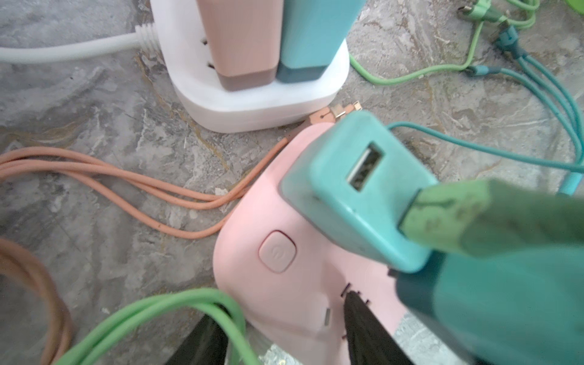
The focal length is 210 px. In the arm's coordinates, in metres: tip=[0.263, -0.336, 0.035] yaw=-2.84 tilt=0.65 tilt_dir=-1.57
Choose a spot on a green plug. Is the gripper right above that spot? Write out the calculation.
Green plug: at (479, 218)
Where the gripper would land: (285, 305)
Offset right in the image ≈ 0.020 m
Offset up in the image ≈ 0.036 m
Image right, in the arm's axes = (cos(yaw), sin(yaw)) = (cos(-2.84), sin(-2.84)) = (-0.955, -0.297)
Image up, in the arm's axes = (-sin(yaw), cos(yaw)) = (0.297, -0.955)
Move = offset right × image right + offset up × image up = 0.020 × (-0.955, -0.297) + 0.036 × (0.297, -0.955) = (-0.008, -0.040) m
New position = tip + move = (0.263, -0.336) + (-0.008, -0.040) = (0.255, -0.376) m
Distance to move = √((-0.008)² + (-0.040)²) = 0.041 m
Lined up (within 0.02 m)? 0.041 ≥ 0.02, so no
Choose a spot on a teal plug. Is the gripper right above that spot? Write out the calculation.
Teal plug: at (351, 184)
Where the gripper would land: (285, 305)
Offset right in the image ≈ 0.006 m
Offset up in the image ≈ 0.044 m
Image right, in the arm's axes = (cos(yaw), sin(yaw)) = (cos(-2.84), sin(-2.84)) = (-0.955, -0.297)
Image up, in the arm's axes = (-sin(yaw), cos(yaw)) = (0.297, -0.955)
Move = offset right × image right + offset up × image up = 0.006 × (-0.955, -0.297) + 0.044 × (0.297, -0.955) = (0.007, -0.044) m
New position = tip + move = (0.263, -0.336) + (0.007, -0.044) = (0.270, -0.380) m
Distance to move = √(0.007² + (-0.044)²) = 0.045 m
Lined up (within 0.02 m)? 0.045 ≥ 0.02, so no
